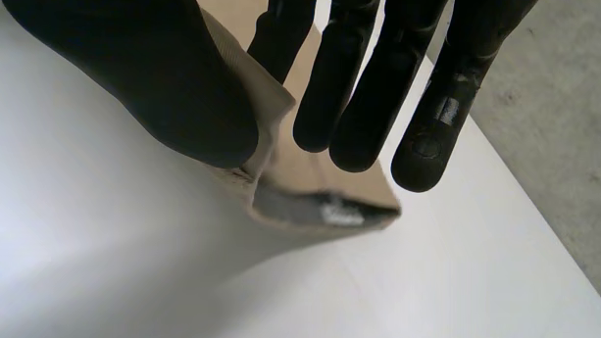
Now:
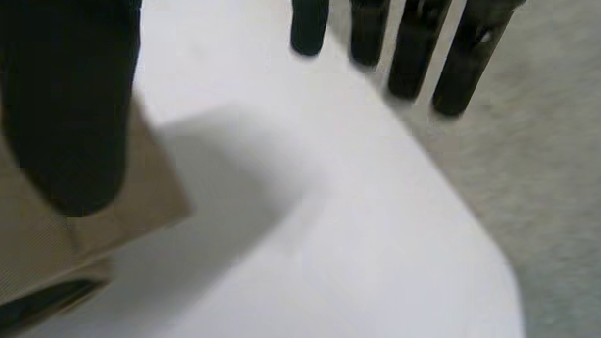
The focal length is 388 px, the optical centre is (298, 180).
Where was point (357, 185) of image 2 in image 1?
[475, 226]
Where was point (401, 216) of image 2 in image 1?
[506, 252]
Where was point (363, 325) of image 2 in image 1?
[471, 306]
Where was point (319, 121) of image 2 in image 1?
[452, 182]
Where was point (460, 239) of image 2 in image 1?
[559, 280]
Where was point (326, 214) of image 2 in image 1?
[454, 240]
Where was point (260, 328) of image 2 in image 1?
[418, 287]
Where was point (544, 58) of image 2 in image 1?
out of view
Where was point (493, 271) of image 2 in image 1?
[590, 313]
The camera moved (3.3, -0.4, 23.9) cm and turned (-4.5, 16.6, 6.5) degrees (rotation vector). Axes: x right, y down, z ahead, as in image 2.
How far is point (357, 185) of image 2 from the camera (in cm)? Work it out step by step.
Same point in image 1: (475, 226)
Lens distortion: small
With the camera's turn undone = (475, 226) rotated by (4.5, -16.6, -6.5) degrees = (354, 180)
Parallax in y = 180 - 185 = -5 px, too small to triangulate
Depth ≈ 36.2 cm
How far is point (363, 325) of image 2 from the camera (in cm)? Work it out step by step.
Same point in image 1: (471, 306)
Lens distortion: small
With the camera's turn undone = (471, 306) rotated by (4.5, -16.6, -6.5) degrees = (357, 252)
Parallax in y = 252 - 325 = -73 px
Pixels from centre = 252 - 180 = 72 px
Depth = (focal length · move down - pixels from centre · move ahead) / parallax = (388 · (-0.4) - 72 · 23.9) / (-73) = (-155.2 - 1720.8) / (-73) = -1876 / (-73) = 25.7 cm
